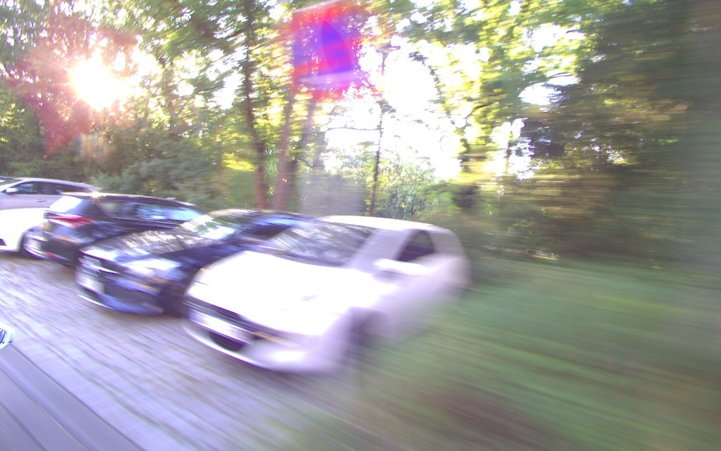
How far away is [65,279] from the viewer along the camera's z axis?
21.1 feet

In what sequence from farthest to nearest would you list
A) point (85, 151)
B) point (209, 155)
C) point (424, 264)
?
point (85, 151) > point (209, 155) > point (424, 264)

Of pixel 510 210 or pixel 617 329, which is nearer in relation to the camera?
pixel 617 329

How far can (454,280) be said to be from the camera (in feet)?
17.8

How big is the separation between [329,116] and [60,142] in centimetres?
2584

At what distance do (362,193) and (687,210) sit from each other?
6.96 meters

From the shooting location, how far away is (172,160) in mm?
17956

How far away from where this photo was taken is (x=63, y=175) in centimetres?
2028

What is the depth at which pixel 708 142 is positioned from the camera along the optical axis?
101 inches

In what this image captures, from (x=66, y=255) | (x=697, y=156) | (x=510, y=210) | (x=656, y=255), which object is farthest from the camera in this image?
(x=510, y=210)

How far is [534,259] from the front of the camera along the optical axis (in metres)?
7.15

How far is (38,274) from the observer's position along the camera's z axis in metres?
6.59

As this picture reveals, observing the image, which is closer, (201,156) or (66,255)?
(66,255)

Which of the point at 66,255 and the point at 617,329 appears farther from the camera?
the point at 66,255

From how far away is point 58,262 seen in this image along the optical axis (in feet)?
19.2

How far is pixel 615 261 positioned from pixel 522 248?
9.24ft

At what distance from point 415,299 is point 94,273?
3.88m

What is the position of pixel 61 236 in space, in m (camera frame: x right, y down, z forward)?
(-4.76, 0.02, 5.86)

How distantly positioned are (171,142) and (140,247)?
16324 millimetres

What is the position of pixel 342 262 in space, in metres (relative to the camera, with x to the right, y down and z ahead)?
(-0.20, 0.27, 3.79)

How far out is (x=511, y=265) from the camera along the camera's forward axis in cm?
678

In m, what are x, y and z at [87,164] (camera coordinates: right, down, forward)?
(-14.65, -3.66, 19.75)

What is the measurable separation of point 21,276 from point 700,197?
349 inches
